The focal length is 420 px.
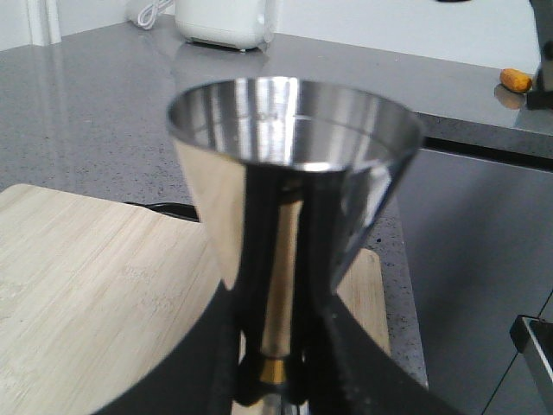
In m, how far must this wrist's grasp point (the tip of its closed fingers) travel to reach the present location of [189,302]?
0.136

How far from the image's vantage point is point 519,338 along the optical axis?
1.395 ft

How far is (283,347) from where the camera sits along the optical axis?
8.6 centimetres

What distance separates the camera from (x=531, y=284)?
81.5cm

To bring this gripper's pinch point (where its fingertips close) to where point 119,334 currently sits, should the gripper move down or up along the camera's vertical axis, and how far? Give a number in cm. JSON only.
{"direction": "down", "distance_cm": 3.9}

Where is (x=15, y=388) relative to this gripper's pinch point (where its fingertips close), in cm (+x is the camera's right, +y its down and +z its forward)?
(-11.2, 5.2, 6.7)

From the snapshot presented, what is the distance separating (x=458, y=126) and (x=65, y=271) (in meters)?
0.644

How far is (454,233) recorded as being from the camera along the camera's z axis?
79.5 centimetres

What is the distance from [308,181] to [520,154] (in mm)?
767

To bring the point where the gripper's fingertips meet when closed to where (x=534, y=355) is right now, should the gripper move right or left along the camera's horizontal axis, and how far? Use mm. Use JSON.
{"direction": "right", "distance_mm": 235}

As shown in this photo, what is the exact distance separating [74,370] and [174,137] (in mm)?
163

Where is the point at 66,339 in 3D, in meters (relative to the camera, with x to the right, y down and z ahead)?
(-0.102, 0.072, 0.209)

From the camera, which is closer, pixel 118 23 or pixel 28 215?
pixel 28 215

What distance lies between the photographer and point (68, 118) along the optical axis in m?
0.500

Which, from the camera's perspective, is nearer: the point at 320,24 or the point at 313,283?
the point at 313,283

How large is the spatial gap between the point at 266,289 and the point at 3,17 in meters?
0.819

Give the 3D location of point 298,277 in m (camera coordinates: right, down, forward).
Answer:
(0.004, 0.016, 0.076)

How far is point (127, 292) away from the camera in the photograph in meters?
0.241

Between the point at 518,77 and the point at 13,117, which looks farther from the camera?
the point at 518,77

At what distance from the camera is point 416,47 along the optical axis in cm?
120.8

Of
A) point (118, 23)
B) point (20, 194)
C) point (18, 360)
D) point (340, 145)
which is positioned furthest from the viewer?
point (118, 23)

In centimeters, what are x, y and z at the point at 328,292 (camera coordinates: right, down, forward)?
(1.0, 2.0, 8.3)

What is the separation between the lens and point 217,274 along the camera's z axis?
264 mm

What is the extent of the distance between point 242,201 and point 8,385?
7.07 inches

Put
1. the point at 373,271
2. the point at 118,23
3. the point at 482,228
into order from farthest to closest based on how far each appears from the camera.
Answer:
the point at 118,23, the point at 482,228, the point at 373,271

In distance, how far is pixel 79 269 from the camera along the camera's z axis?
25.2 centimetres

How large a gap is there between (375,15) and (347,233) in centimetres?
124.6
